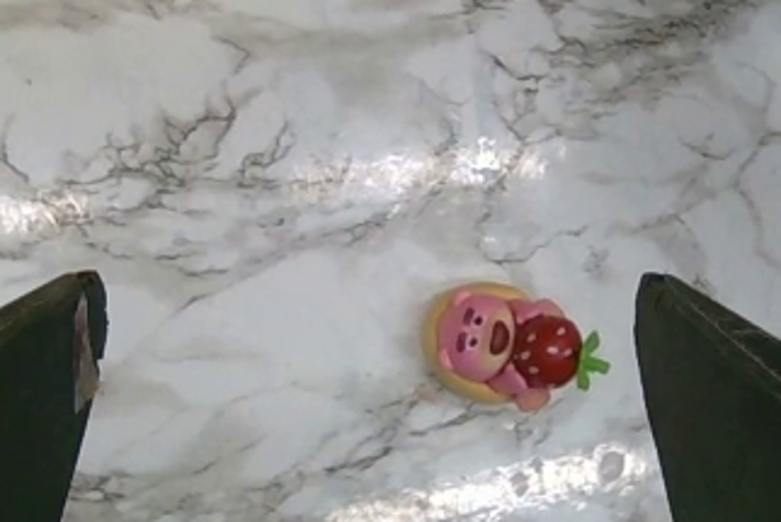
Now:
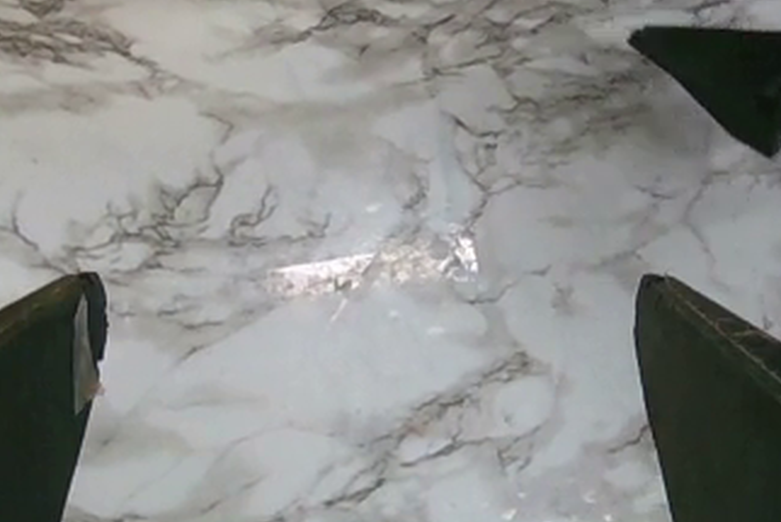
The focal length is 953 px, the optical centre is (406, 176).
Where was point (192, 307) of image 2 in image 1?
[195, 252]
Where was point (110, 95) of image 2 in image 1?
[115, 12]
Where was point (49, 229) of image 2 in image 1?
[42, 159]
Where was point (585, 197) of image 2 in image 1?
[630, 153]
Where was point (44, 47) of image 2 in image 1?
out of view
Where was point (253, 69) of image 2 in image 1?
out of view
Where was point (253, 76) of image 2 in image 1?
out of view
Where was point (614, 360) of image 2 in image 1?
hidden
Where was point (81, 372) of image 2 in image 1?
on the gripper
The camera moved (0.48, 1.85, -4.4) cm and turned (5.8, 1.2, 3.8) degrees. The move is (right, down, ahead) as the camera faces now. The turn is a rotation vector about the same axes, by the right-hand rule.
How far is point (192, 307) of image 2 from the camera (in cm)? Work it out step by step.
Same point in image 1: (195, 252)
Lens distortion: small
Without the rotation = (195, 252) rotated by (-5.8, -1.2, -3.8) degrees = (180, 366)
Parallax in y = 366 - 307 = 59 px
Pixels from centre = 366 - 176 = 190 px
Depth = (focal length × move down - pixels from centre × move ahead) / parallax = (953 × 1.85 - 190 × (-4.4)) / 59 = (1763.05 - (-836)) / 59 = 2599.05 / 59 = 44.1 cm
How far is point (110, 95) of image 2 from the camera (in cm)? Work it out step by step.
Same point in image 1: (115, 12)
Lens distortion: small
Without the rotation = (115, 12) rotated by (-5.8, -1.2, -3.8) degrees = (89, 129)
Parallax in y = 129 - 95 = 34 px
Pixels from centre = 129 - 176 = -47 px
Depth = (focal length × move down - pixels from centre × move ahead) / parallax = (953 × 1.85 - (-47) × (-4.4)) / 34 = (1763.05 - 206.8) / 34 = 1556.25 / 34 = 45.8 cm
